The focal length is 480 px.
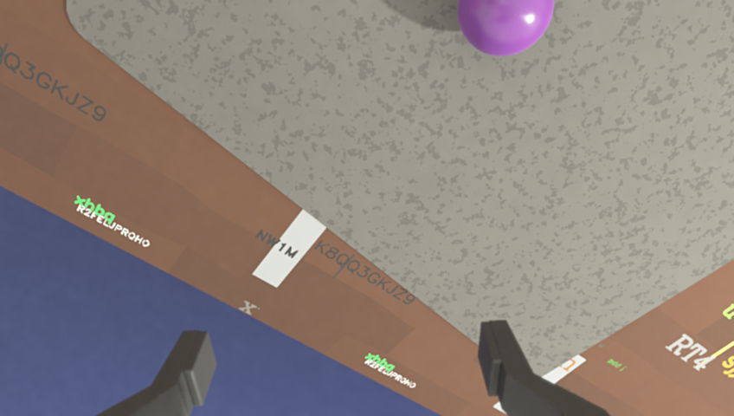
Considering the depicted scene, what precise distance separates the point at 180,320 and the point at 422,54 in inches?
20.29

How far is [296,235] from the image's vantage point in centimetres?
31.3

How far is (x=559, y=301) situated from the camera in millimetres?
338

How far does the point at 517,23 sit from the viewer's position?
0.207 meters

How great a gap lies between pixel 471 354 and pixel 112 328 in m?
0.423

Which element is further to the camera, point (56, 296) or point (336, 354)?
point (56, 296)

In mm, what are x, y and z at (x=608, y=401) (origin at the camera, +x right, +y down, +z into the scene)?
(195, 156, 392)

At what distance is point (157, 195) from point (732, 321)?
0.405m

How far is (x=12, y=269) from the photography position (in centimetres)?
53.8

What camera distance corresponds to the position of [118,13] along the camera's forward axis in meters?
0.245

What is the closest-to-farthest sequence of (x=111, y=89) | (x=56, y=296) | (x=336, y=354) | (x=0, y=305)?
(x=111, y=89), (x=336, y=354), (x=0, y=305), (x=56, y=296)

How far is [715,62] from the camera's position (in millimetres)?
257

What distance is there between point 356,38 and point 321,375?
576 millimetres

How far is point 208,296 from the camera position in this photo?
2.260ft

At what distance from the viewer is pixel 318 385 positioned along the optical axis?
69.7cm

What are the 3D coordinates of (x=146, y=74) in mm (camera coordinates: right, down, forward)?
(-118, -72, 260)

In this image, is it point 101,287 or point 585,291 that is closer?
point 585,291

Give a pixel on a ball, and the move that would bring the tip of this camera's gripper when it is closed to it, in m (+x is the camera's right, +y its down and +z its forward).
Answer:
(504, 23), offset (0.065, -0.118, 0.065)
